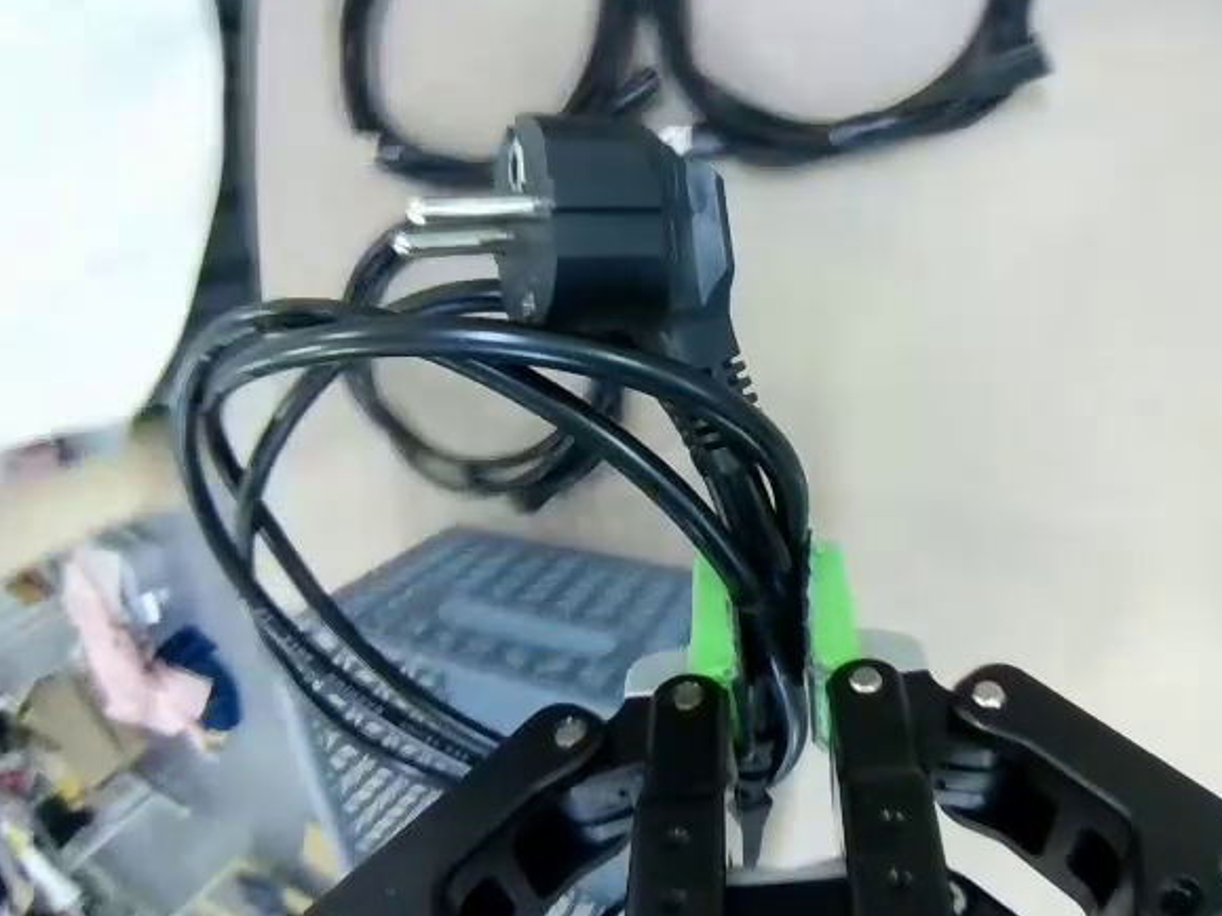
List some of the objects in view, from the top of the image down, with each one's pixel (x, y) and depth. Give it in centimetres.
coiled black cable: [530, 475]; 35.7 cm
gray keyboard: [505, 630]; 30.5 cm
pink cloth: [134, 687]; 194.6 cm

